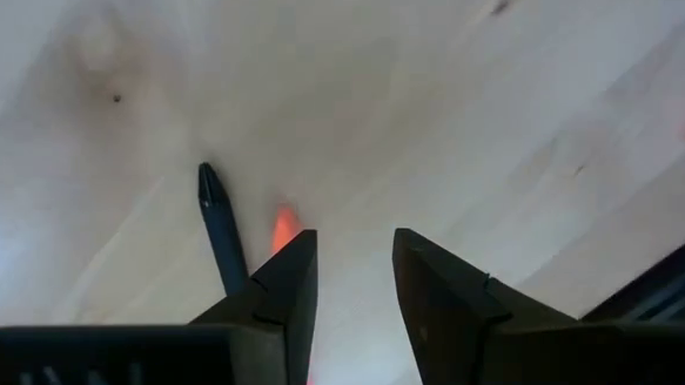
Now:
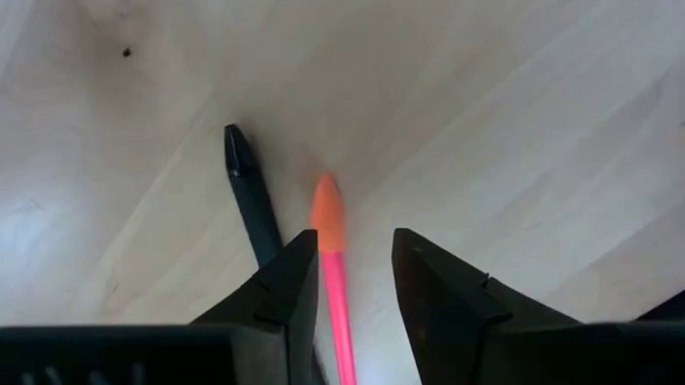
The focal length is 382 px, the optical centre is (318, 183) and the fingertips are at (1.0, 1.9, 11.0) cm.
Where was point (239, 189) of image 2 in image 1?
[209, 217]
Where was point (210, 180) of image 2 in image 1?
[182, 211]
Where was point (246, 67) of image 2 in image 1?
[219, 116]
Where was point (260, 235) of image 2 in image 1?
[226, 259]
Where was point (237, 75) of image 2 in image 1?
[212, 122]
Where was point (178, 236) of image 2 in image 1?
[150, 260]
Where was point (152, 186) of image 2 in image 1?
[129, 215]
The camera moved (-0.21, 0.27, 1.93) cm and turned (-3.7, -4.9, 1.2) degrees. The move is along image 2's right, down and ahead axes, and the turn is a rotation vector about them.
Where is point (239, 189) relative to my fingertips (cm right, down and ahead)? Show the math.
In image 1: (209, 217)
Lens distortion: small
Corrected for the turn = (209, 217) rotated by (3.7, 4.9, -1.2) degrees = (244, 194)
Disparity in x = 244 - 239 = 5 px, too small to triangulate
Depth: about 11.4 cm
Right of the camera = (x - centre x) * depth / focal length = (239 - 318) * 11.4 / 382 = -2.4 cm
Down from the camera = (y - centre y) * depth / focal length = (189 - 183) * 11.4 / 382 = 0.2 cm
From the fingertips = (right, down, depth) - fingertips = (-2.4, 0.2, 11.4) - (1.0, 1.9, 11.0) = (-3.4, -1.7, 0.4) cm
Between the fingers? maybe
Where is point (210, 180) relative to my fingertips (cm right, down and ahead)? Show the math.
In image 1: (182, 211)
Lens distortion: small
Corrected for the turn = (182, 211) rotated by (3.7, 4.9, -1.2) degrees = (218, 188)
Disparity in x = 218 - 210 = 8 px, too small to triangulate
Depth: about 12.1 cm
Right of the camera = (x - centre x) * depth / focal length = (210 - 318) * 12.1 / 382 = -3.4 cm
Down from the camera = (y - centre y) * depth / focal length = (180 - 183) * 12.1 / 382 = -0.1 cm
From the fingertips = (right, down, depth) - fingertips = (-3.4, -0.1, 12.1) - (1.0, 1.9, 11.0) = (-4.4, -2.0, 1.1) cm
Between the fingers? no
